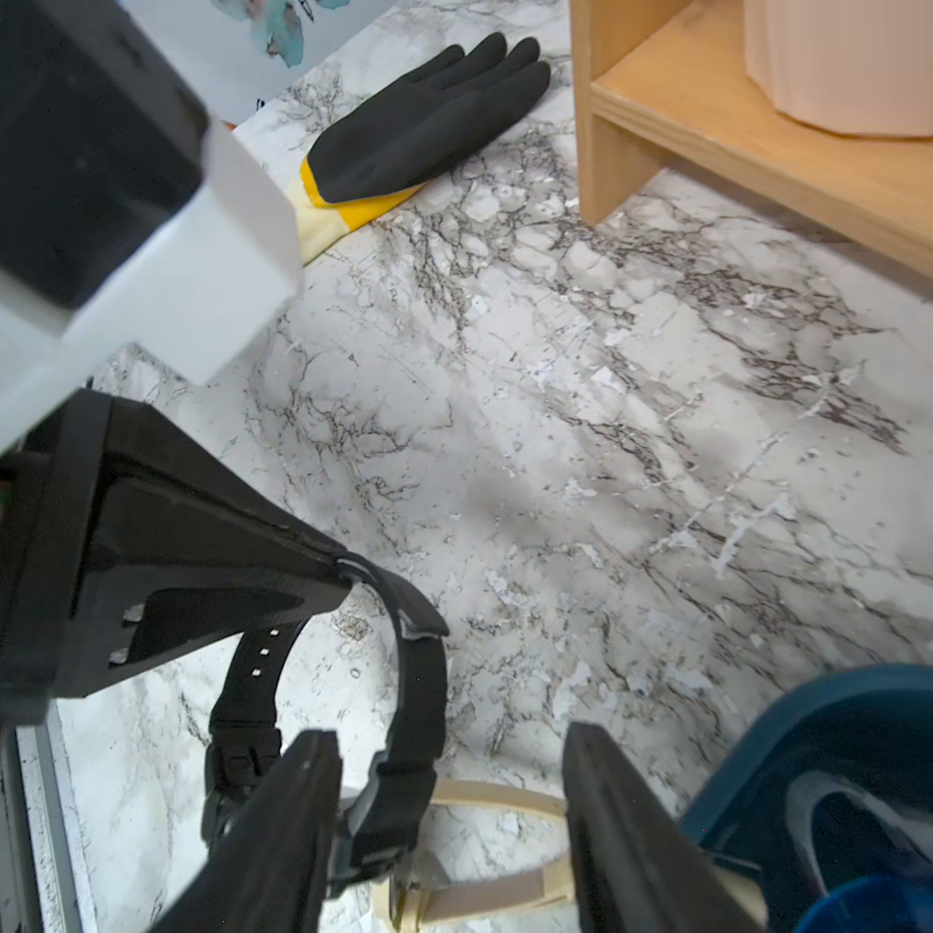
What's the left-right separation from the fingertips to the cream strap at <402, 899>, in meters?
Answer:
left: 0.012 m
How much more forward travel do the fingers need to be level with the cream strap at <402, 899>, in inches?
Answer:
1.5 in
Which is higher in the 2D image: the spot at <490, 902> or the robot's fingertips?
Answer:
the robot's fingertips
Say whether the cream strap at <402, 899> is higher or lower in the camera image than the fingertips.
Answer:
lower
